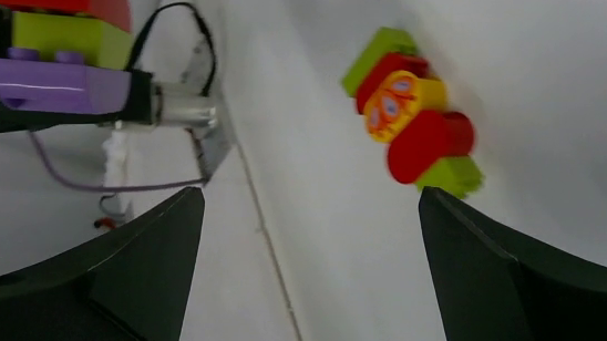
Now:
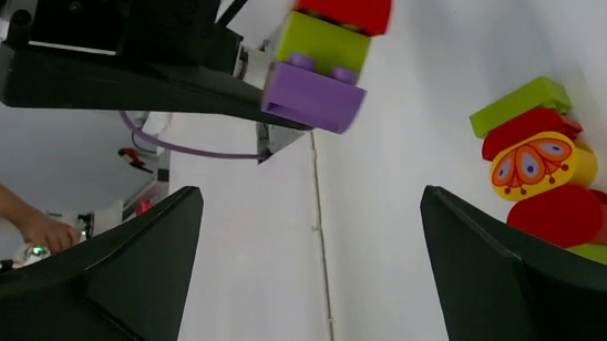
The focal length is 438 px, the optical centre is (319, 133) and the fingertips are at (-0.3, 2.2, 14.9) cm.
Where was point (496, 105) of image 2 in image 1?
[357, 64]
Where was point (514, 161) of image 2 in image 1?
[378, 107]
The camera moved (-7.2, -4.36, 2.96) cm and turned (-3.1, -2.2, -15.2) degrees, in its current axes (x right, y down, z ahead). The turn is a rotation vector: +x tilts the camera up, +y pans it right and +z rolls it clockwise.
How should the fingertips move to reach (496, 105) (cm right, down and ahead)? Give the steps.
Match in image 1: (357, 64)
Lens distortion: small
With the camera's turn undone = (357, 64) rotated by (3.1, 2.2, 15.2) degrees = (394, 54)
Parallax in x = 394 - 496 = -102 px
Pixels from centre = 394 - 319 = 75 px
Depth = (focal length · move right - pixels from centre · move ahead) / parallax = (438 · (-7.2) - 75 · 2.96) / (-102) = (-3153.6 - 222) / (-102) = -3375.6 / (-102) = 33.1 cm
Right of the camera ≈ 13.5 cm
Down from the camera ≈ -2.1 cm
From the fingertips = (right, down, depth) - fingertips = (13.5, -2.1, 33.1) - (-0.3, 2.2, 14.9) = (13.8, -4.3, 18.2) cm
Between the fingers? no
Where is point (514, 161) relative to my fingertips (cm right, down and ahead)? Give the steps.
Match in image 1: (378, 107)
Lens distortion: small
With the camera's turn undone = (378, 107) rotated by (3.1, 2.2, 15.2) degrees = (403, 102)
Parallax in x = 403 - 514 = -111 px
Pixels from centre = 403 - 319 = 84 px
Depth = (focal length · move right - pixels from centre · move ahead) / parallax = (438 · (-7.2) - 84 · 2.96) / (-111) = (-3153.6 - 248.64) / (-111) = -3402.24 / (-111) = 30.7 cm
Right of the camera ≈ 13.8 cm
Down from the camera ≈ 1.9 cm
From the fingertips = (right, down, depth) - fingertips = (13.8, 1.9, 30.7) - (-0.3, 2.2, 14.9) = (14.1, -0.3, 15.8) cm
Between the fingers? no
